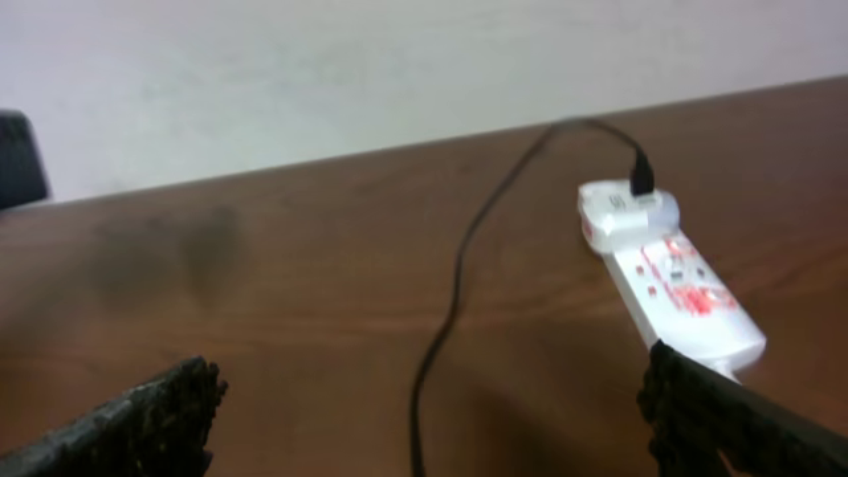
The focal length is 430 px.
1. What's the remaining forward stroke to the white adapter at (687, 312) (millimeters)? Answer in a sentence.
Along the tool axis, the white adapter at (687, 312) sits beyond the tool tip by 170 mm.
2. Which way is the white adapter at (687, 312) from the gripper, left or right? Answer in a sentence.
The lateral correction needed for the white adapter at (687, 312) is to the right.
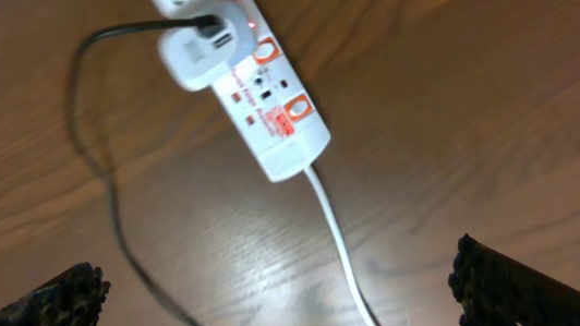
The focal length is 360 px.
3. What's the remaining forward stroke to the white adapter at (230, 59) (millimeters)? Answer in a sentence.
Along the tool axis, the white adapter at (230, 59) sits beyond the tool tip by 189 mm.
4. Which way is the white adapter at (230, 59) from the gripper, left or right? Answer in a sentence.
The lateral correction needed for the white adapter at (230, 59) is to the left.
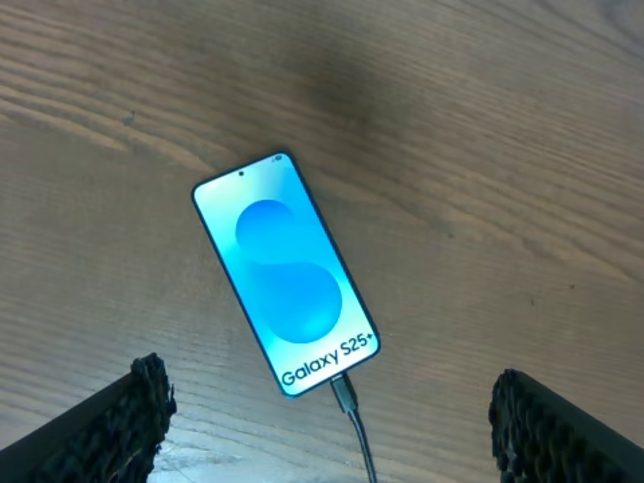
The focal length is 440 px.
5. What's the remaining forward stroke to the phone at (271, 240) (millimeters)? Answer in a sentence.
Along the tool axis, the phone at (271, 240) sits beyond the tool tip by 199 mm.
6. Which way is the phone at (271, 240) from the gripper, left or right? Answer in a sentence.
The lateral correction needed for the phone at (271, 240) is to the left.
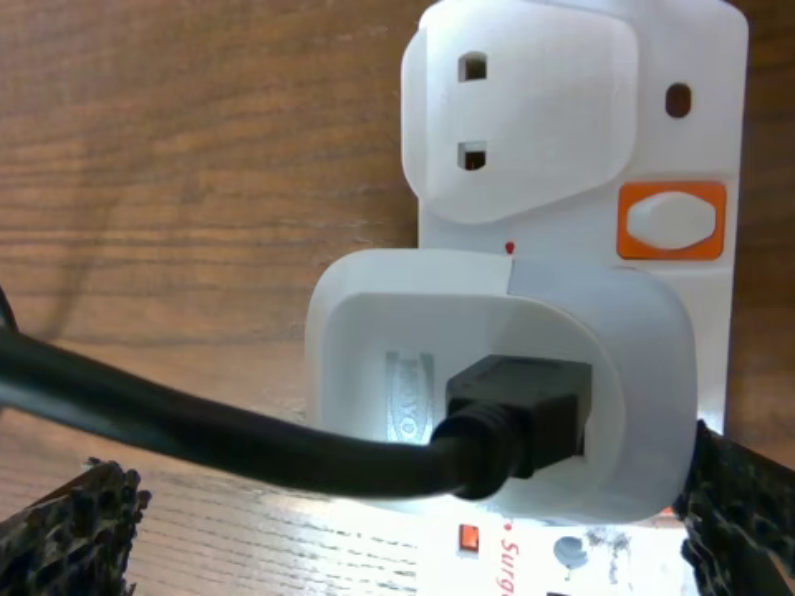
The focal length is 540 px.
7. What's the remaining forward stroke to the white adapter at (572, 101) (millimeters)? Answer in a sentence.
Along the tool axis, the white adapter at (572, 101) sits beyond the tool tip by 42 mm.
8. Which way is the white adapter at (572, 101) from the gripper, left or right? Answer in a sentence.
The lateral correction needed for the white adapter at (572, 101) is to the right.
